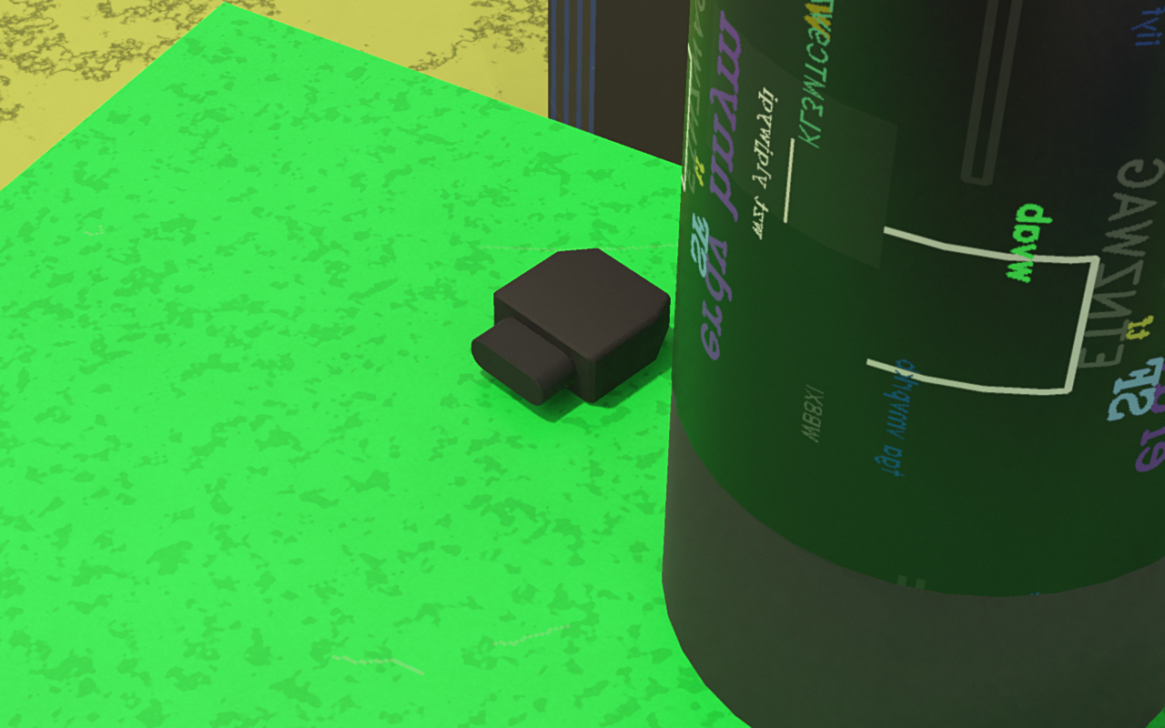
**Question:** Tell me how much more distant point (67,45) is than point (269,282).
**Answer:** About 1.632 m.

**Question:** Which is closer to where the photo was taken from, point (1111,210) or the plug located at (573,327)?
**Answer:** point (1111,210)

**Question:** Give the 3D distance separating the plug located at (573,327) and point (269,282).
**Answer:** approx 0.054 m

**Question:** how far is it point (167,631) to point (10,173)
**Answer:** 1.622 m

